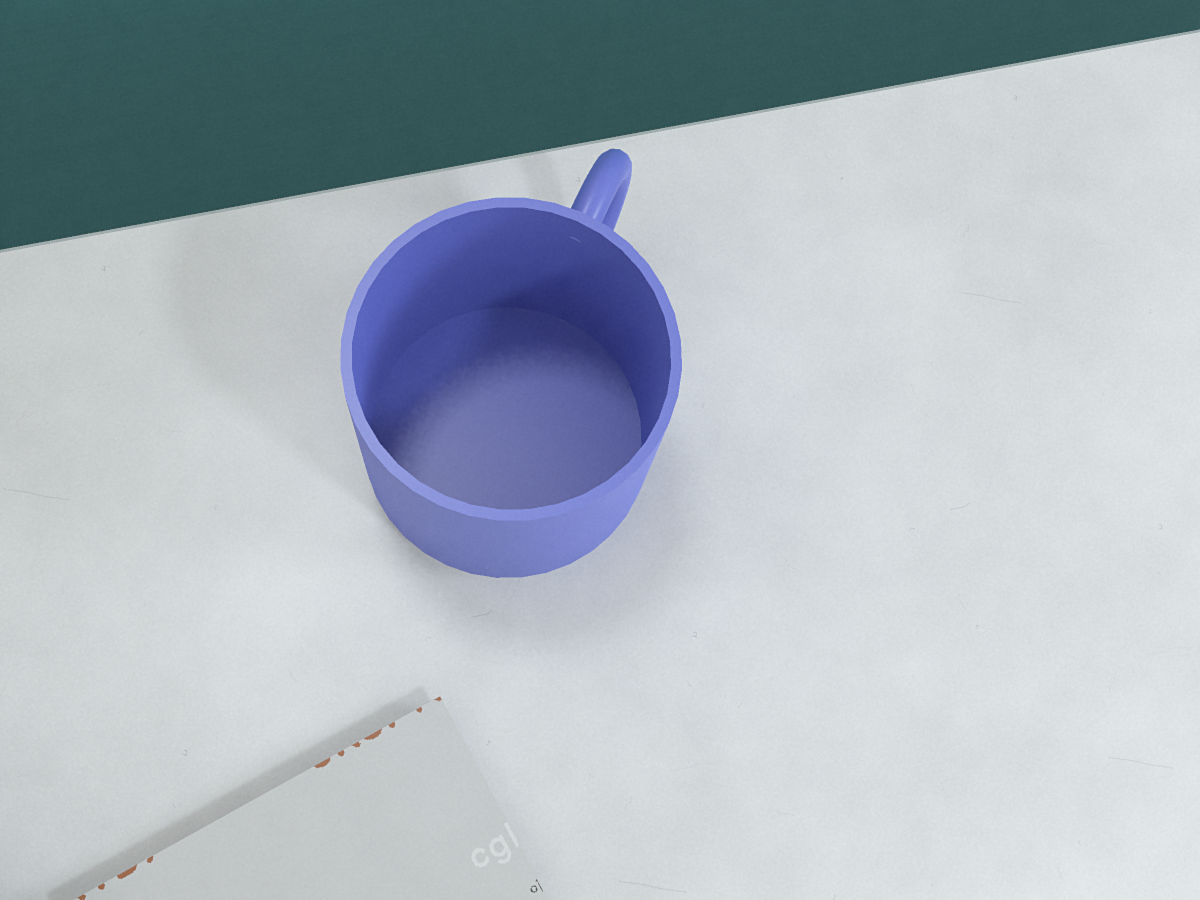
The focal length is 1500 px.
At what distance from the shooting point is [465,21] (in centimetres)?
108.6

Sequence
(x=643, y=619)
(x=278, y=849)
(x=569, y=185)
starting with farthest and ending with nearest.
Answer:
(x=569, y=185) → (x=643, y=619) → (x=278, y=849)

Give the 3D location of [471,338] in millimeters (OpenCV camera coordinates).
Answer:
(-41, -36, 484)

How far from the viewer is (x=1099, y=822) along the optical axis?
462mm

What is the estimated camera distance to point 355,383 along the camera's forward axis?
40.7cm

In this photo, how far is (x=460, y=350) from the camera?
48.3 centimetres

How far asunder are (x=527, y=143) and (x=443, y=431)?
86.2cm

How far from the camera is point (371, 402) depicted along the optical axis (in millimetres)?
463

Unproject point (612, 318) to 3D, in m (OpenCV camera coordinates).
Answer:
(0.004, -0.040, 0.459)

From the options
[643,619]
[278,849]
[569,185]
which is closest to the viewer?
[278,849]

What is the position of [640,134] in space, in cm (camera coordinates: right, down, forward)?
(1.4, -10.8, 51.3)

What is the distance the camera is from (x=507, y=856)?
437 mm

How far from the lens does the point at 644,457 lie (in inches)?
15.63

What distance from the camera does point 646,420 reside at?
0.464m

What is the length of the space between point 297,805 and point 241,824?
0.055ft

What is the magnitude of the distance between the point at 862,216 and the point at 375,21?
2.102 feet

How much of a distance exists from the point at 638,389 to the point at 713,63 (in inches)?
32.48

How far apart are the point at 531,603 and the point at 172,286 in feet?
0.510

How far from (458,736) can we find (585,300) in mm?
138

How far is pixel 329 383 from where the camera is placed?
481 mm

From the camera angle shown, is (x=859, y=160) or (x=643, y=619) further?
(x=859, y=160)
